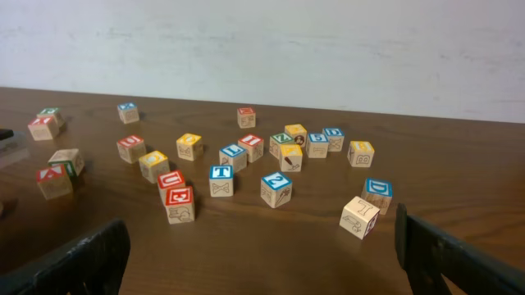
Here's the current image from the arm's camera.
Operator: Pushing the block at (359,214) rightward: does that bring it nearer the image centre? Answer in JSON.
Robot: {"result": "no"}
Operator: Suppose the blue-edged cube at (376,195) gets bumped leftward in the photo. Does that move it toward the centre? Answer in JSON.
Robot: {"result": "yes"}
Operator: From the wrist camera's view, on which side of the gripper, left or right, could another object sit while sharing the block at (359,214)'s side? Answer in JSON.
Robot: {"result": "right"}
